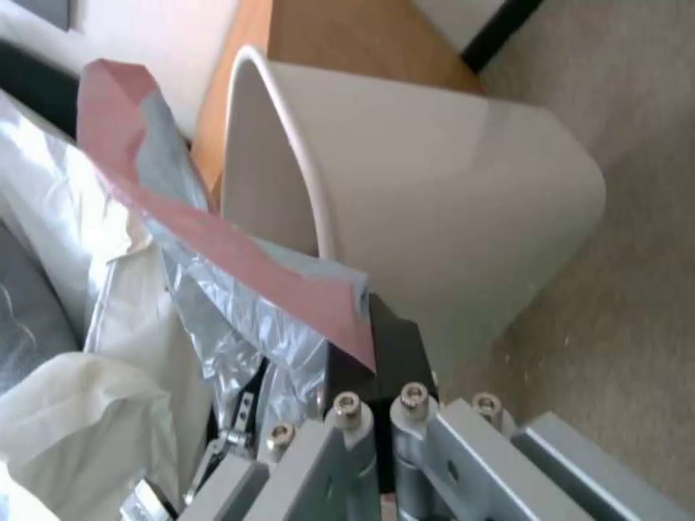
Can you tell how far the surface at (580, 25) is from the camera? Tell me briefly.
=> The surface at (580, 25) sits 55.3 cm from the camera.
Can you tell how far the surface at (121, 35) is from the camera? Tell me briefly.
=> The surface at (121, 35) sits 63.4 cm from the camera.
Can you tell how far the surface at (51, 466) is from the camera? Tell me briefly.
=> The surface at (51, 466) sits 39.9 cm from the camera.
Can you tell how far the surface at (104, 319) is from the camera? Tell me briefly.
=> The surface at (104, 319) sits 58.3 cm from the camera.
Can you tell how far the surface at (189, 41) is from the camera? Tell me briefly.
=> The surface at (189, 41) sits 64.8 cm from the camera.
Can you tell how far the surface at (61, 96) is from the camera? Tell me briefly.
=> The surface at (61, 96) sits 66.9 cm from the camera.
